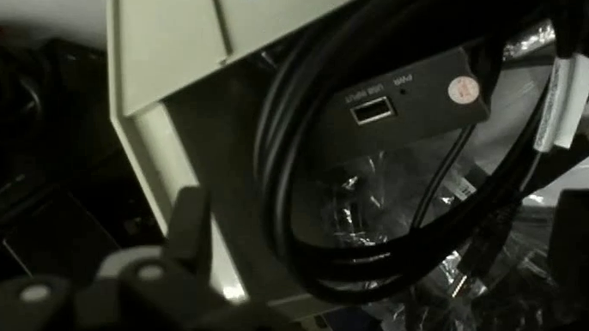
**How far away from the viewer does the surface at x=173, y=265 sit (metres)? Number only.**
0.116

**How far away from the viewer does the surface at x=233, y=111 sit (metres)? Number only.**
0.282

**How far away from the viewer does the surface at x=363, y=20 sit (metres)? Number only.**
0.219

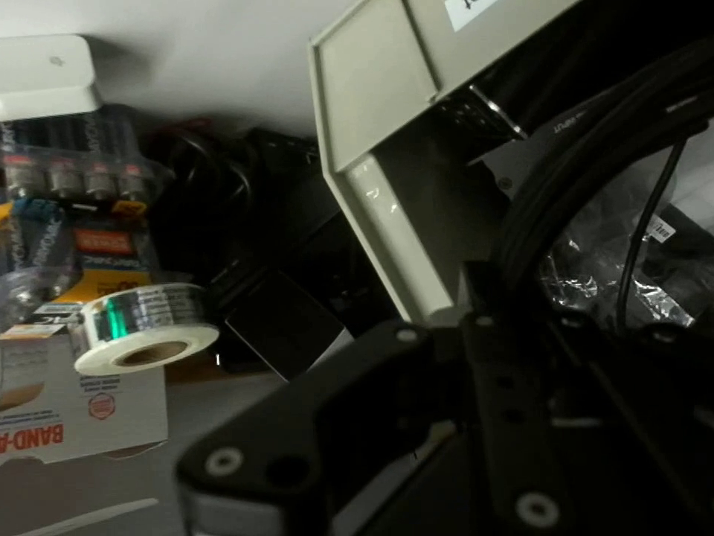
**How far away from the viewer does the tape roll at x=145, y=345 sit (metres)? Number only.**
0.271

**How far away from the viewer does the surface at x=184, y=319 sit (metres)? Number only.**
0.268

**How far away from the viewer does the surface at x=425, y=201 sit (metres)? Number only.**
0.227

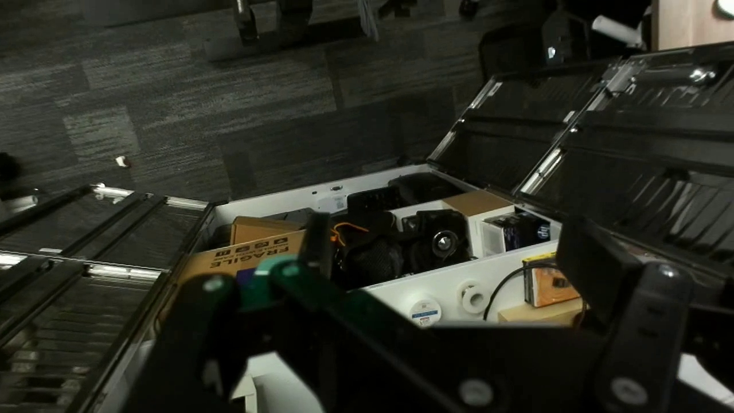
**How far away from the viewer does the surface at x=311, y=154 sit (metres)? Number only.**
1.254

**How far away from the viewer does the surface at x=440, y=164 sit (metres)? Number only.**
1.096

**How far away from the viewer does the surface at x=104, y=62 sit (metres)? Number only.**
1.119

